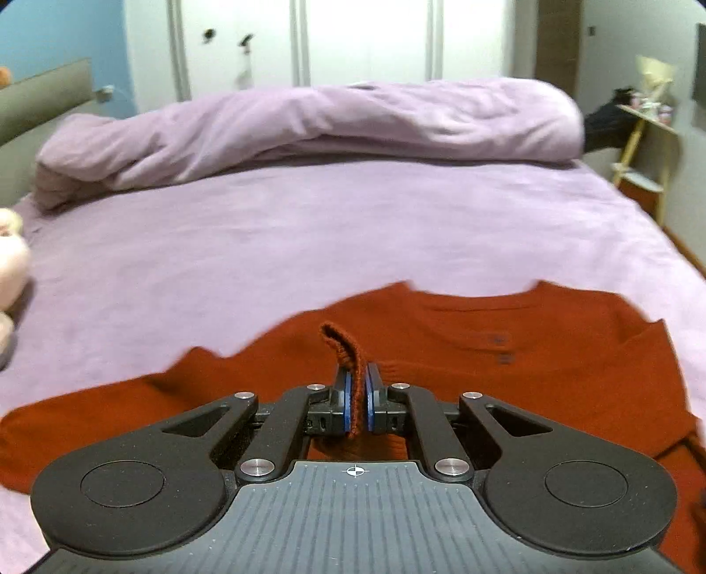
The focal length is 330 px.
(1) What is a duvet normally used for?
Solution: It is normally used to keep a person warm while they sleep in bed.
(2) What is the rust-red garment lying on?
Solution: It is lying on a bed with a light purple cover.
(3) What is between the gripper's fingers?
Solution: The gripper has a fold of rust-red fabric from the garment between its fingers.
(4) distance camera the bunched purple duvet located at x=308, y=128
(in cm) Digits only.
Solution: 65.3
